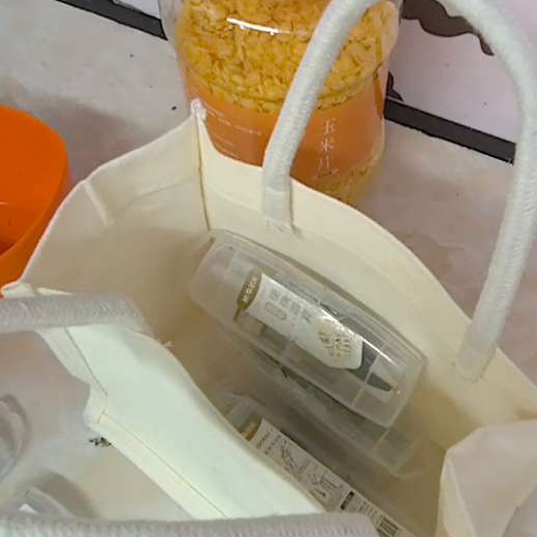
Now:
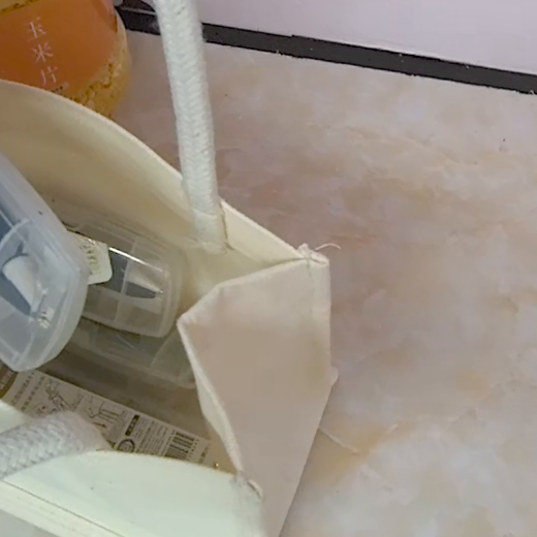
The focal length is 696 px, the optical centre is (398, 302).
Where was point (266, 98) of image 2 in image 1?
[493, 204]
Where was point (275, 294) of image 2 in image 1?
[523, 437]
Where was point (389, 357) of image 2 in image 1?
out of view
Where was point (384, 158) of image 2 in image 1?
out of view
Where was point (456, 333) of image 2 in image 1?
out of view
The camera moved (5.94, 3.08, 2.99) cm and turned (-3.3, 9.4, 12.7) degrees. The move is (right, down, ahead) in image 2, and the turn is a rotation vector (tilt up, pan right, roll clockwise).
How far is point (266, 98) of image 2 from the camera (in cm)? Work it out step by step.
In image 1: (493, 204)
Lens distortion: small, but non-square pixels can throw off triangulation
Estimated depth ≈ 48.3 cm
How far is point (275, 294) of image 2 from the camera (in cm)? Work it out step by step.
In image 1: (523, 437)
Lens distortion: small, but non-square pixels can throw off triangulation
Estimated depth ≈ 26.0 cm
